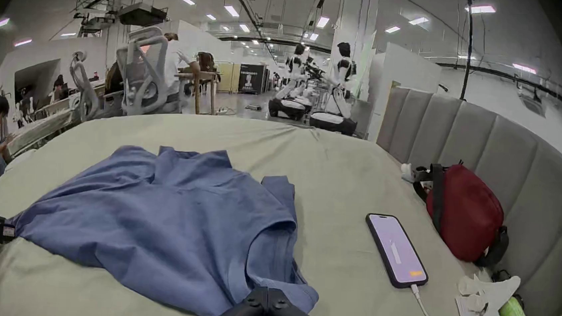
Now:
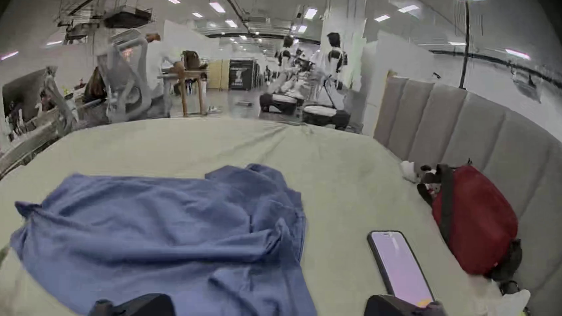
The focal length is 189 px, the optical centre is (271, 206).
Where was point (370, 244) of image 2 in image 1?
[368, 223]
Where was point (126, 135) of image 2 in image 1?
[145, 126]
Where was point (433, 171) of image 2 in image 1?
[428, 170]
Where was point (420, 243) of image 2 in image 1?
[413, 230]
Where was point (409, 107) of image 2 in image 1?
[409, 115]
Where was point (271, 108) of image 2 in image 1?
[279, 113]
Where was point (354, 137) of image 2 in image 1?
[357, 141]
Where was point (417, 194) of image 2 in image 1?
[413, 191]
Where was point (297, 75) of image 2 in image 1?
[306, 82]
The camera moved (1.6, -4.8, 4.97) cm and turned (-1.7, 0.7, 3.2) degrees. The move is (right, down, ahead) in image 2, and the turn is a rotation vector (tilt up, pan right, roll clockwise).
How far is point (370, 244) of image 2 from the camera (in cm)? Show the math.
Match in image 1: (368, 223)
Lens distortion: too large to triangulate
Estimated depth ≈ 27.6 cm
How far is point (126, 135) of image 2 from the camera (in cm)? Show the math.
Match in image 1: (145, 126)
Lens distortion: too large to triangulate
Estimated depth ≈ 60.1 cm
